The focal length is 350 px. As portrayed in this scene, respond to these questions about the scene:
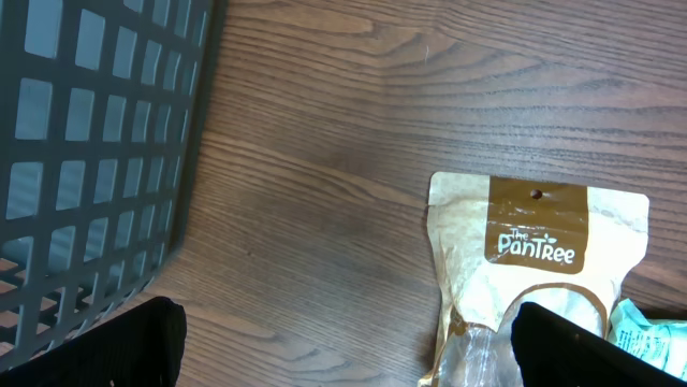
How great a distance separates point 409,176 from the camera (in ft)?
0.933

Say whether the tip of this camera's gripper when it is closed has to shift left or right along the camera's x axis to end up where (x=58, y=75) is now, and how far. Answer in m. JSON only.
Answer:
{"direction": "left", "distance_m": 0.127}

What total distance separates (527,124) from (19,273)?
0.324m

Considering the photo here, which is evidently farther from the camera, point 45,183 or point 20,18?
point 45,183

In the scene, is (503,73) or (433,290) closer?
(503,73)

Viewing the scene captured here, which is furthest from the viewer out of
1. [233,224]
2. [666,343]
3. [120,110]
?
[233,224]

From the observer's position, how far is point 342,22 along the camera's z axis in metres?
0.281

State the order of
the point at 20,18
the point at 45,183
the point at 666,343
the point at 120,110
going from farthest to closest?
the point at 666,343 → the point at 120,110 → the point at 45,183 → the point at 20,18

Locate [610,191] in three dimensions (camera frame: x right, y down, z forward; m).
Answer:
(0.197, -0.002, 0.256)

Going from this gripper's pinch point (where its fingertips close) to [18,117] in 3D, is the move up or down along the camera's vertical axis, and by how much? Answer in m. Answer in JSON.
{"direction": "up", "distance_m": 0.065}

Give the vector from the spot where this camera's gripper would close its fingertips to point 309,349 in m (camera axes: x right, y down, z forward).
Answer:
(-0.032, 0.109, 0.224)

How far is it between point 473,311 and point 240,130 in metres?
0.239

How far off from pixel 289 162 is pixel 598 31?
253 millimetres

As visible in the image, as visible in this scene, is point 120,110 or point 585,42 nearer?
point 120,110

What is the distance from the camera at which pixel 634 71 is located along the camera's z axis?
24.6cm

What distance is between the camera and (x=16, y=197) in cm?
15.1

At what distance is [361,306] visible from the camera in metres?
0.305

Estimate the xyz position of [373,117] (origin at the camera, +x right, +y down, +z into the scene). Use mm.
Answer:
(23, -63, 285)

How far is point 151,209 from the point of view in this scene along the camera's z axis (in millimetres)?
252

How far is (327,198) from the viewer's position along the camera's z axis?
0.982ft

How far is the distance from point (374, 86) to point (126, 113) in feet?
0.576

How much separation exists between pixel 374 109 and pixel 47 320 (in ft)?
0.822

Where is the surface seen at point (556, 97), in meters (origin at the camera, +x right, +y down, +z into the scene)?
(0.157, -0.072, 0.257)

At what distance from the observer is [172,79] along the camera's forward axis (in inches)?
9.26

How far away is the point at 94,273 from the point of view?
21.1cm

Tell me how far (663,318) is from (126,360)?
34.6 cm

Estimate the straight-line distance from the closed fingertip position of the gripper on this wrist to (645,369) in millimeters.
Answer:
64
